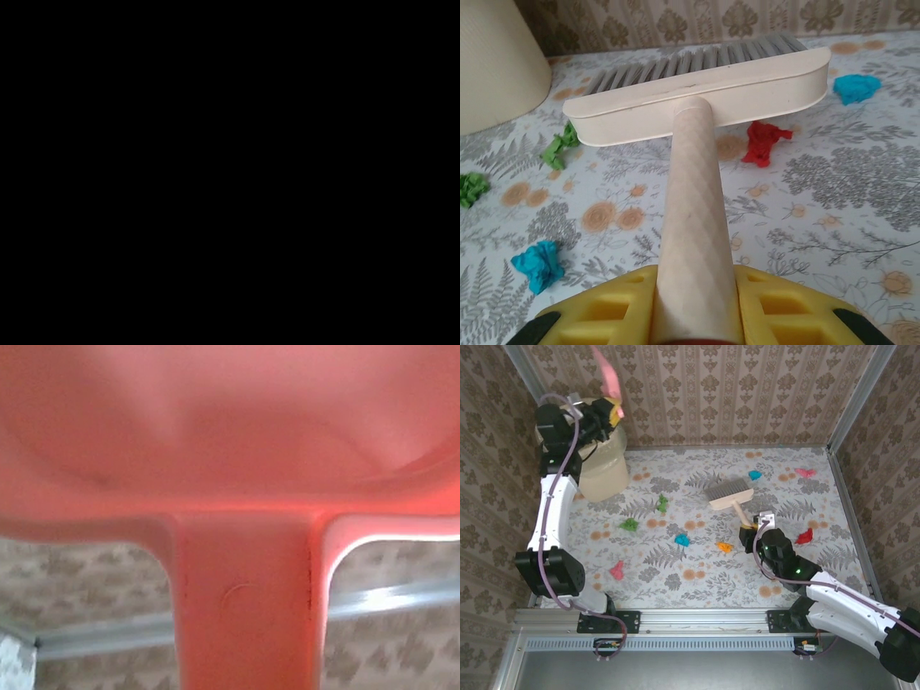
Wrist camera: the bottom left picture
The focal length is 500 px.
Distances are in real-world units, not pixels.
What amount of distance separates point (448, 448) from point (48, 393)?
89mm

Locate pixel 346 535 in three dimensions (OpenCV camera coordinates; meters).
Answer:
(0.018, 0.003, 0.076)

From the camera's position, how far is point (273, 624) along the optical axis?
0.247 feet

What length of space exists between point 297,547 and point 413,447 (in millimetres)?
50

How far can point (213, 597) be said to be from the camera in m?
0.075

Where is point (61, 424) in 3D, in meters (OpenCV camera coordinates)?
(-0.038, -0.021, 0.114)

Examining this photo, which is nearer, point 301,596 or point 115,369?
point 301,596

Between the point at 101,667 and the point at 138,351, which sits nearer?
the point at 138,351

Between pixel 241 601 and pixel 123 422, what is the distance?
59mm

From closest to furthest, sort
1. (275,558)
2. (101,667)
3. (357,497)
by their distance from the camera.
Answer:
(275,558) → (357,497) → (101,667)

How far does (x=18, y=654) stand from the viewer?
861 millimetres

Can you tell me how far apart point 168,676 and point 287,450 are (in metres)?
0.888

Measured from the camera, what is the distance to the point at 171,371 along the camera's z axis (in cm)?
11.5

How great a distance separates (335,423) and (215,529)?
5.2 cm

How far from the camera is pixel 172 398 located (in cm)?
11.5

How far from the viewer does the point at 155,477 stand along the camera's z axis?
0.114m

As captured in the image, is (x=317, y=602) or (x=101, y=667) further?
(x=101, y=667)

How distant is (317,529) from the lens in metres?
0.075

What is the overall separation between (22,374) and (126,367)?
0.023 metres

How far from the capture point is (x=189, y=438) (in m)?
0.115

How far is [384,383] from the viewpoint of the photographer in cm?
11.2

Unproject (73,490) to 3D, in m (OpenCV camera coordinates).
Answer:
(-0.034, -0.006, 0.109)

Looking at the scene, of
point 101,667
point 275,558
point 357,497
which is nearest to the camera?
point 275,558
